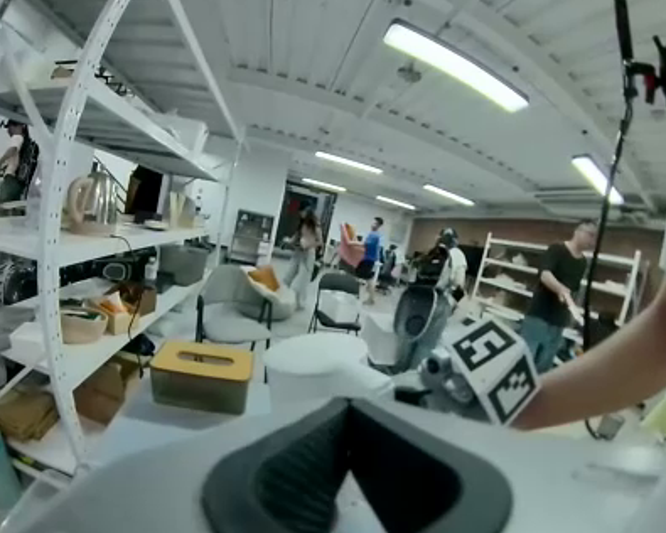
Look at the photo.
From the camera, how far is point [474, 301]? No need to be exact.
About 4.8 meters.
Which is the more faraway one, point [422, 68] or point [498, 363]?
Point [422, 68].
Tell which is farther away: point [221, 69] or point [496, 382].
Point [221, 69].
